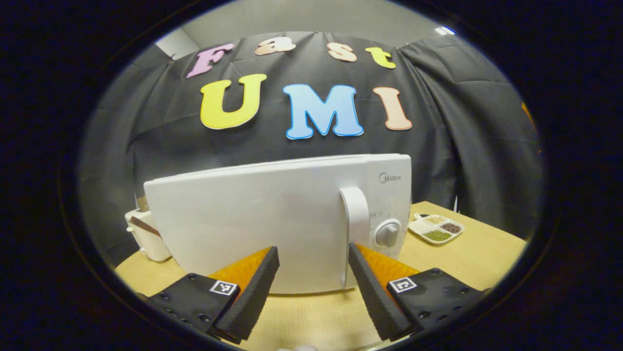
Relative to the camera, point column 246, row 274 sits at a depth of 9 cm.
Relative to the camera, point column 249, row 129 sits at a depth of 60 cm.
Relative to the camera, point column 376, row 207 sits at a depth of 18 cm.
